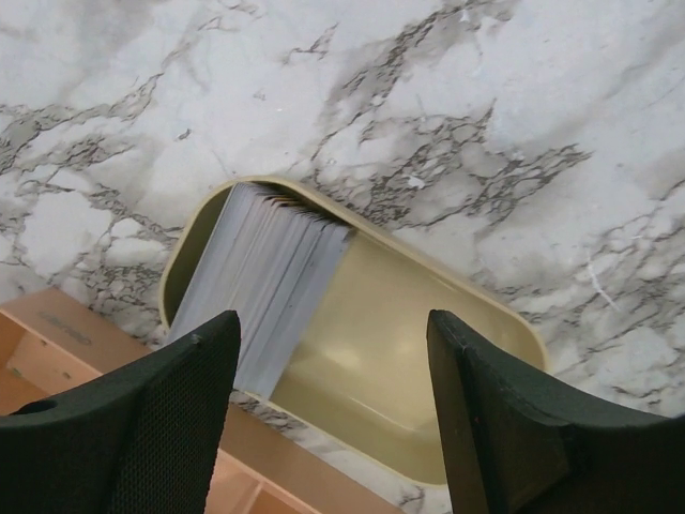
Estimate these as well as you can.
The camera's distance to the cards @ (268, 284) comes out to 20 centimeters.
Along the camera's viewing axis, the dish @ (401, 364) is 26 centimeters out.
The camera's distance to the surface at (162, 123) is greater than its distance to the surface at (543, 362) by 3 centimeters.
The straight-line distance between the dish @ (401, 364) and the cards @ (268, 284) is 10 centimeters.
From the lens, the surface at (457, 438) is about 11 centimeters away.
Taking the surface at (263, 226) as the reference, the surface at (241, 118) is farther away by 5 centimeters.
